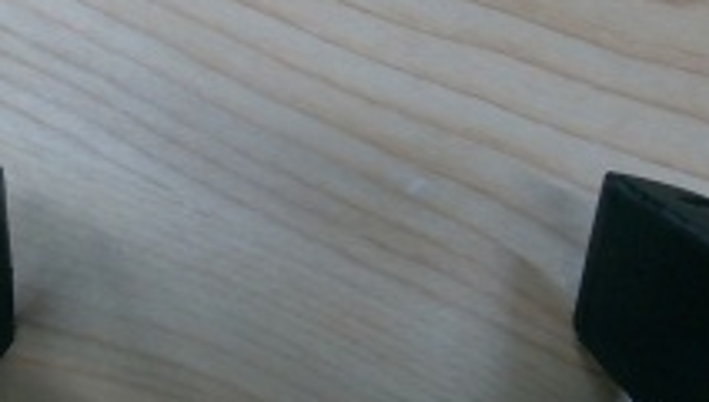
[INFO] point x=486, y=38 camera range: 12.9 centimetres
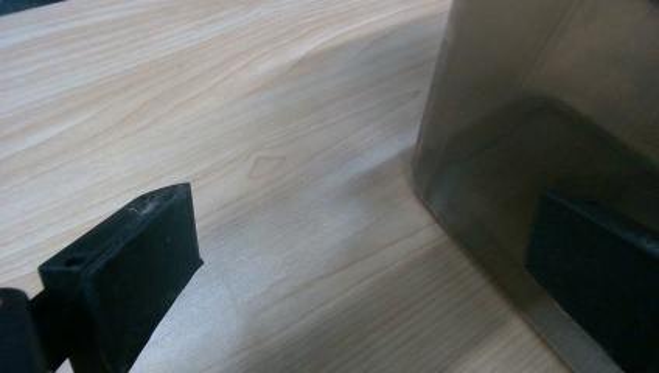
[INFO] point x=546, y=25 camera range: 7.3 centimetres
